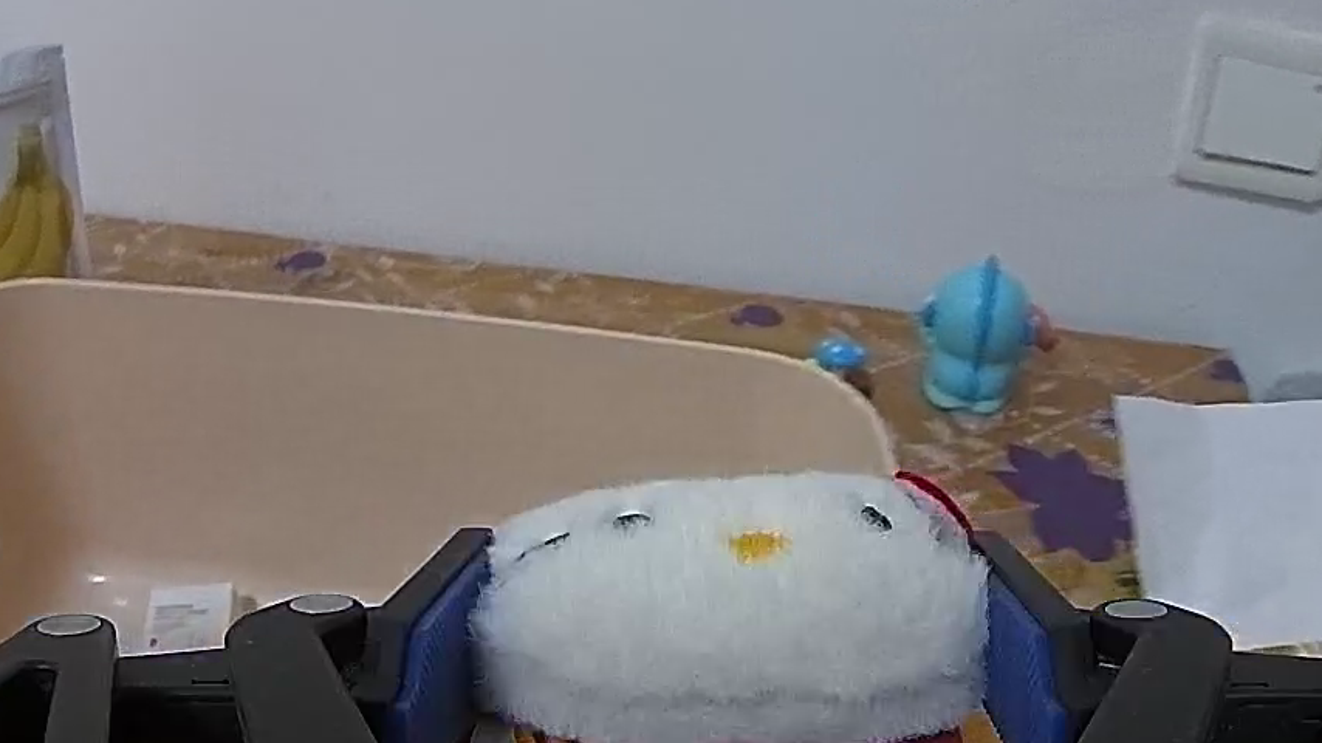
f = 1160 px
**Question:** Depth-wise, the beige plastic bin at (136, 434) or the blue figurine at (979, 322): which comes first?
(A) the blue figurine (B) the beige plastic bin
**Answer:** (B)

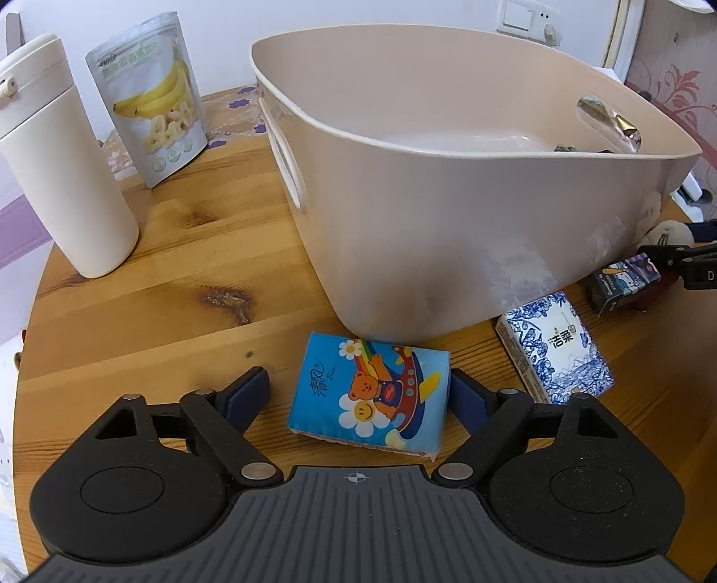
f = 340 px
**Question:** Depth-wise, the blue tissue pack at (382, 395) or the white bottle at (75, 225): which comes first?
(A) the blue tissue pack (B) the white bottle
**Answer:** (A)

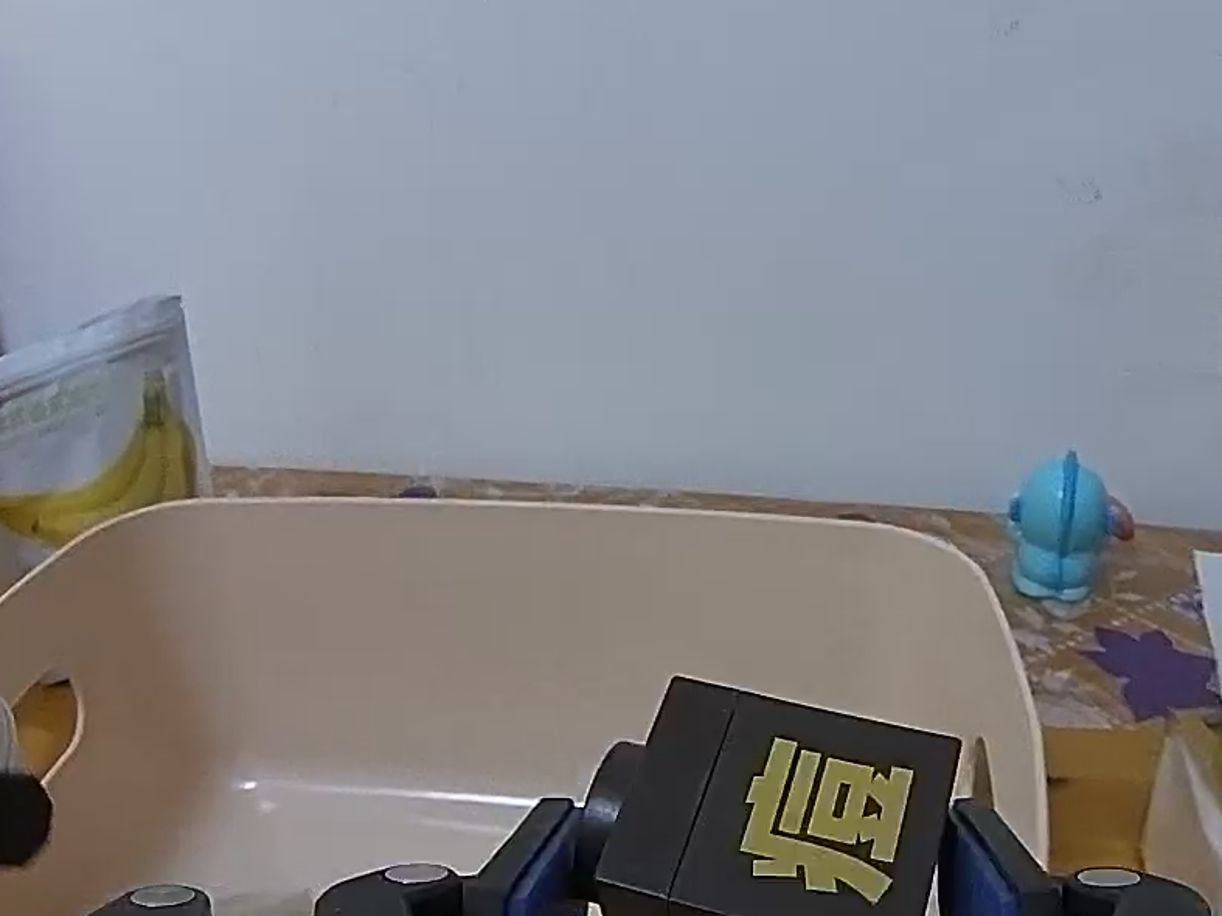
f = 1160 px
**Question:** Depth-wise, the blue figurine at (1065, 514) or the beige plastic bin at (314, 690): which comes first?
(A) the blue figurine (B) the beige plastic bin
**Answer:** (B)

